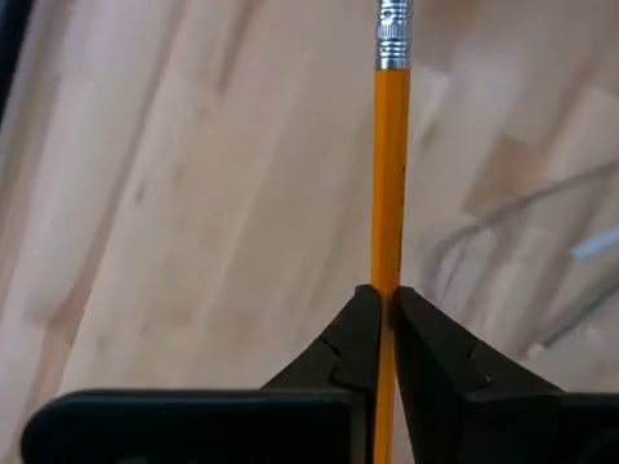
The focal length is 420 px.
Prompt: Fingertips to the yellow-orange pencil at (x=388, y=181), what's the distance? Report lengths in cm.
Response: Approximately 3.5 cm.

